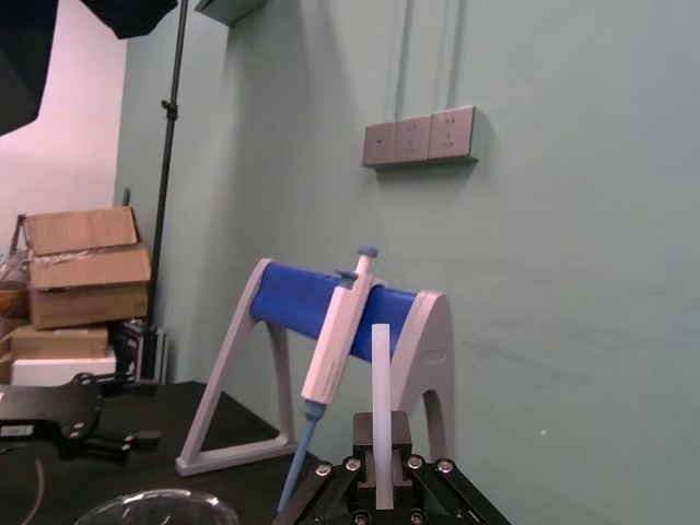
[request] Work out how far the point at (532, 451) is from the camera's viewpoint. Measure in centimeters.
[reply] Approximately 65.7 centimeters.
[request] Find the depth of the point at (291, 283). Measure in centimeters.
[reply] I'd say 49.6 centimeters.
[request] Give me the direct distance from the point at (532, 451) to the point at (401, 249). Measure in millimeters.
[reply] Roughly 421 millimeters.
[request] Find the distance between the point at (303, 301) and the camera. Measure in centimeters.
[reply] It's 47.0 centimeters away.
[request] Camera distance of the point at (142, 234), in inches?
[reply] Estimated at 79.0 inches.
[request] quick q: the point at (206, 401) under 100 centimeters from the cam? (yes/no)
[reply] Yes
